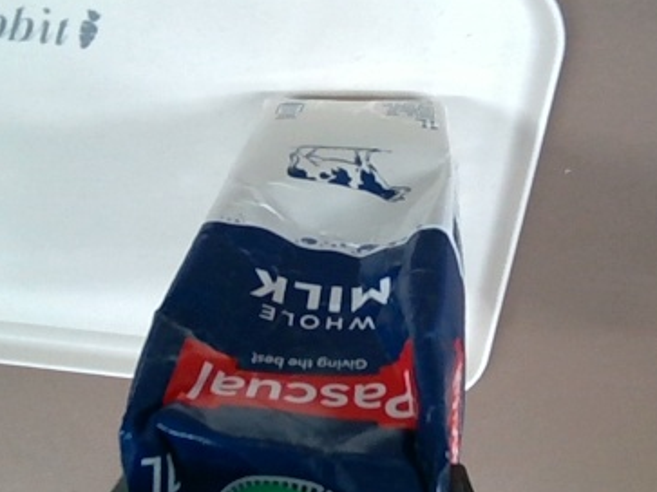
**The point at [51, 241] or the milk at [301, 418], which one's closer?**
milk at [301, 418]

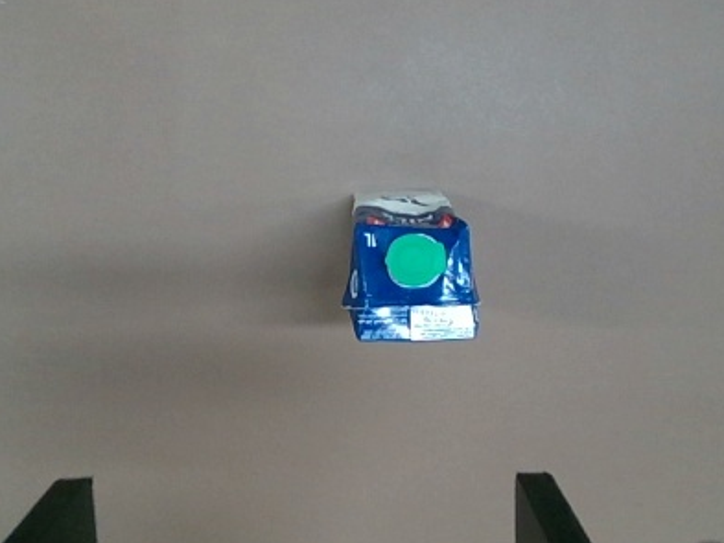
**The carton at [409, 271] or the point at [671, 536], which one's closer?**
carton at [409, 271]

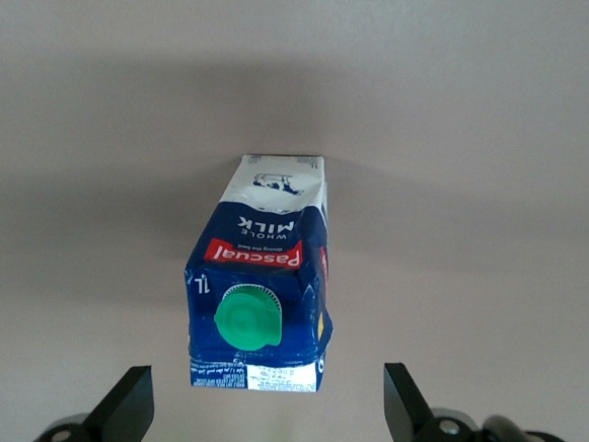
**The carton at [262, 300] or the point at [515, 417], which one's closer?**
carton at [262, 300]

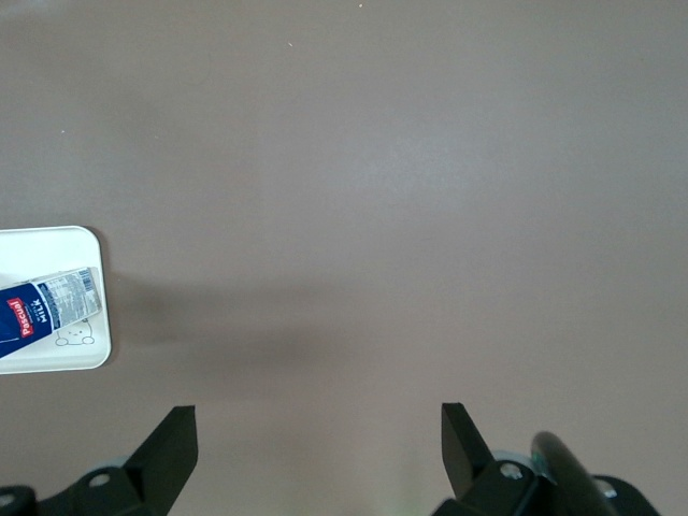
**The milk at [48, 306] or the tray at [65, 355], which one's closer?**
milk

